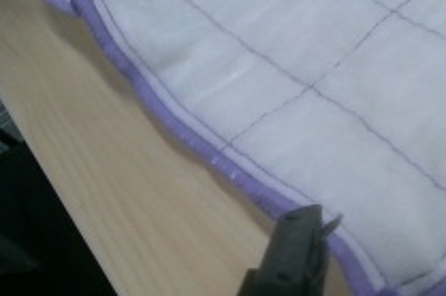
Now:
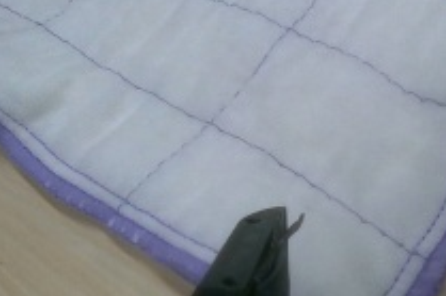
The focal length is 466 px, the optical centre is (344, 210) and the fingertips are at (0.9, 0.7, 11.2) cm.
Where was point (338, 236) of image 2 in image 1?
[412, 195]
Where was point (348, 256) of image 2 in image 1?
[419, 213]
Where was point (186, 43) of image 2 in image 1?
[299, 16]
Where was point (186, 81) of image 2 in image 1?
[295, 49]
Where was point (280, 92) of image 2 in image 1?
[377, 66]
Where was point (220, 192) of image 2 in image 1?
[312, 145]
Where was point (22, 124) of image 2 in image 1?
[153, 71]
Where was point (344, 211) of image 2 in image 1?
[420, 175]
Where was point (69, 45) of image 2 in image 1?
[200, 10]
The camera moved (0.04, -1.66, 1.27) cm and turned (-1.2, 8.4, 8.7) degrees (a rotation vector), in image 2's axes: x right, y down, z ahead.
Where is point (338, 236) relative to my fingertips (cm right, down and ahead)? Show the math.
Same point in image 1: (412, 195)
Lens distortion: small
Corrected for the turn = (412, 195) rotated by (1.2, -8.4, -8.7) degrees = (340, 181)
Disparity in y = 181 - 236 = -55 px
Pixels from centre = 181 - 210 = -29 px
Depth = (focal length * move down - pixels from centre * move ahead) / disparity = (466 * (-1.66) - (-29) * 1.27) / (-55) = (-773.56 - (-36.83)) / (-55) = -736.73 / (-55) = 13.4 cm
Right of the camera = (x - centre x) * depth / focal length = (338 - 344) * 13.4 / 466 = -0.2 cm
Down from the camera = (y - centre y) * depth / focal length = (236 - 210) * 13.4 / 466 = 0.7 cm
Offset = (right, down, depth) - fingertips = (-0.2, 0.7, 13.4) - (0.9, 0.7, 11.2) = (-1.1, 0.0, 2.2) cm
Between the fingers? no
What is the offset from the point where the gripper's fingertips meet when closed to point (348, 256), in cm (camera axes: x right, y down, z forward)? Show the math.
Same point in image 1: (419, 213)
Lens distortion: small
Corrected for the turn = (419, 213) rotated by (1.2, -8.4, -8.7) degrees = (349, 197)
Disparity in y = 197 - 256 = -59 px
Pixels from centre = 197 - 210 = -13 px
Depth = (focal length * move down - pixels from centre * move ahead) / disparity = (466 * (-1.66) - (-13) * 1.27) / (-59) = (-773.56 - (-16.51)) / (-59) = -757.05 / (-59) = 12.8 cm
Right of the camera = (x - centre x) * depth / focal length = (348 - 344) * 12.8 / 466 = 0.1 cm
Down from the camera = (y - centre y) * depth / focal length = (256 - 210) * 12.8 / 466 = 1.3 cm
Offset = (right, down, depth) - fingertips = (0.1, 1.3, 12.8) - (0.9, 0.7, 11.2) = (-0.8, 0.6, 1.6) cm
Between the fingers? maybe
